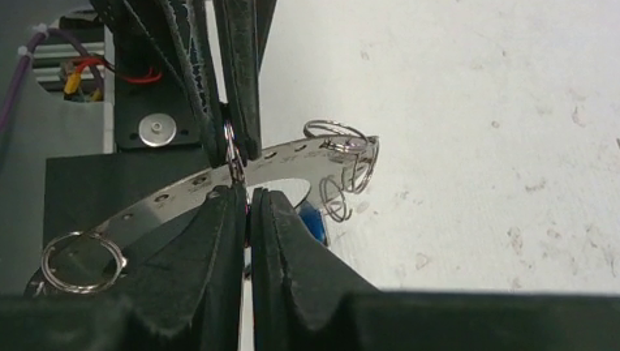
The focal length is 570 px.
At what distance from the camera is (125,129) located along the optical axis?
1.442 feet

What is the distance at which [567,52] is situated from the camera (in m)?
0.540

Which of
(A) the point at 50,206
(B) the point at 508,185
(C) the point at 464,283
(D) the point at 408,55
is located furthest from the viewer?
(D) the point at 408,55

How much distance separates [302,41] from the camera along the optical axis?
1.651 feet

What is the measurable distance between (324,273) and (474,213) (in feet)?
1.294

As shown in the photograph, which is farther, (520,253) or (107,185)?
(520,253)

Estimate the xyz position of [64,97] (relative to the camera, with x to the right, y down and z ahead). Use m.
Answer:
(-0.202, -0.064, 0.445)

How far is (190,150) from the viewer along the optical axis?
1.461 ft

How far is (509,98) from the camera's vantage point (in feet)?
1.680

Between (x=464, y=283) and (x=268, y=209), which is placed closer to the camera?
(x=268, y=209)

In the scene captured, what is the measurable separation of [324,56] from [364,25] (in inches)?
2.09

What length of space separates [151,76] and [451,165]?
25.7 centimetres

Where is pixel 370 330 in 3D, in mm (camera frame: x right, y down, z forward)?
(4, 10, 39)

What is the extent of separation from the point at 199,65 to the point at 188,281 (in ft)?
0.214

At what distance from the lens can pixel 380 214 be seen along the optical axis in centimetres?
45.2

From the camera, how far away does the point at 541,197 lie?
479mm

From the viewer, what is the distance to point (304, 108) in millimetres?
477

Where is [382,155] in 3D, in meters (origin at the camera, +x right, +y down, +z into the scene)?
(0.058, -0.017, 0.472)

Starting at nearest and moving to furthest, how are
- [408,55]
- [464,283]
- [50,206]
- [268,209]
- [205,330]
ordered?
[205,330], [268,209], [50,206], [464,283], [408,55]

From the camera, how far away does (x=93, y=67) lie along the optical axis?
44.6 centimetres

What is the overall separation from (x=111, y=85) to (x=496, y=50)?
1.142 feet

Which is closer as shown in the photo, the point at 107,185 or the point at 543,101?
the point at 107,185

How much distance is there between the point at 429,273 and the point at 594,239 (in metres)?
0.141
